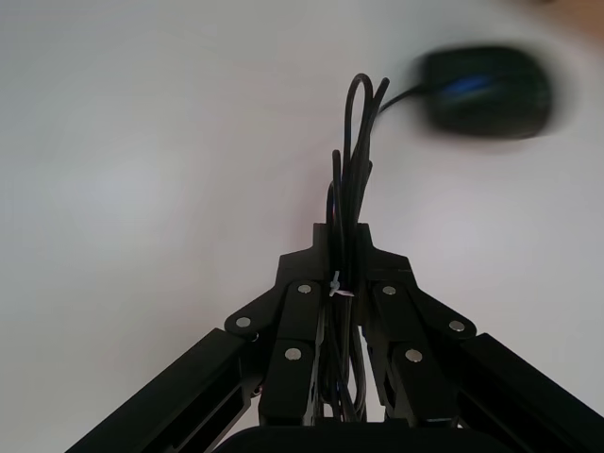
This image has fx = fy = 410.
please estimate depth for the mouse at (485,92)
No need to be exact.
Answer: 10 inches
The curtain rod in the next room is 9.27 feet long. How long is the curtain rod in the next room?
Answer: The curtain rod in the next room is 9.27 feet long.
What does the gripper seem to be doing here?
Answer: It seems to be holding a bundled black cable over a pale surface.
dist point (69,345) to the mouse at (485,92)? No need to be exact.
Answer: 10 inches
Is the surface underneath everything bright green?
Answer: No, it's whitish.
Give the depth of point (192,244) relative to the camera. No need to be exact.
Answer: 9 inches
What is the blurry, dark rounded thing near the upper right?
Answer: Probably a computer mouse
